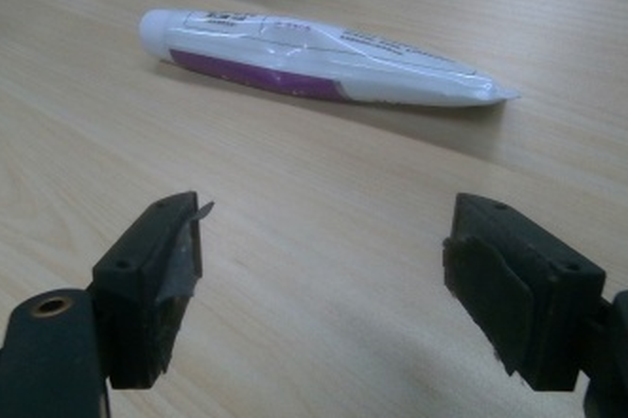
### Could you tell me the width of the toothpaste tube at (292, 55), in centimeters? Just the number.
3.4

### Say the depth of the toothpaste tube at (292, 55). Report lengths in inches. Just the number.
8.0

